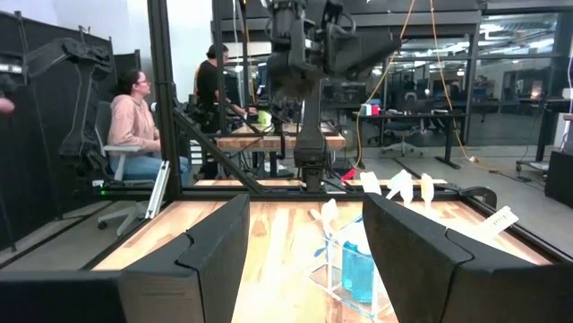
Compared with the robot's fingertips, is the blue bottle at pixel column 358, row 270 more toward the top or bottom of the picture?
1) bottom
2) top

1

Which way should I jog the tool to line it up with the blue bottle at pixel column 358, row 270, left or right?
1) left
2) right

2

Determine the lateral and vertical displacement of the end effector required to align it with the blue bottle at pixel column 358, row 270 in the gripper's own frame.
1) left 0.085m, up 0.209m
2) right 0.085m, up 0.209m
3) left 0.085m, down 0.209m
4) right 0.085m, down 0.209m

4

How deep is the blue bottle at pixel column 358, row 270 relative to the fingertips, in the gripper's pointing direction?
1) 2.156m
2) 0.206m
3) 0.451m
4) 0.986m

2

